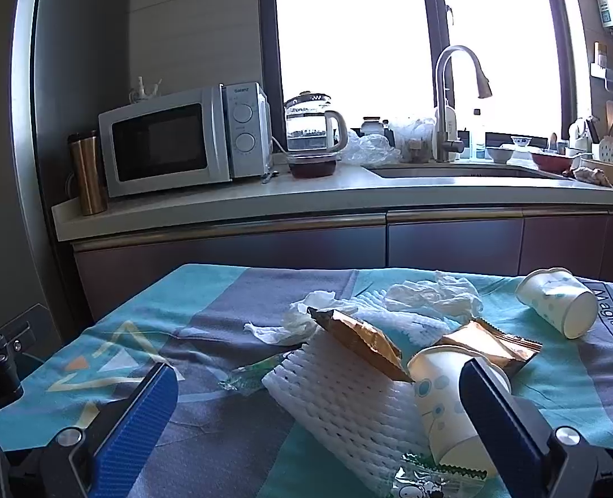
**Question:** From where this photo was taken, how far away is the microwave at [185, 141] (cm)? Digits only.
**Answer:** 80.5

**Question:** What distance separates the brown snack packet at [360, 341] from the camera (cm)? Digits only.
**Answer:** 20.7

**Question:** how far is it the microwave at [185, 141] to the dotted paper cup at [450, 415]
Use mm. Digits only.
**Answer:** 829

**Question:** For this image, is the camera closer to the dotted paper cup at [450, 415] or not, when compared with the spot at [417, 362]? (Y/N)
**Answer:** Y

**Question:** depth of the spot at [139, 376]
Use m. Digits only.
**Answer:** 0.286

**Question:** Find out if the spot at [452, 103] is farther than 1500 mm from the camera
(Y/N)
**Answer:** N

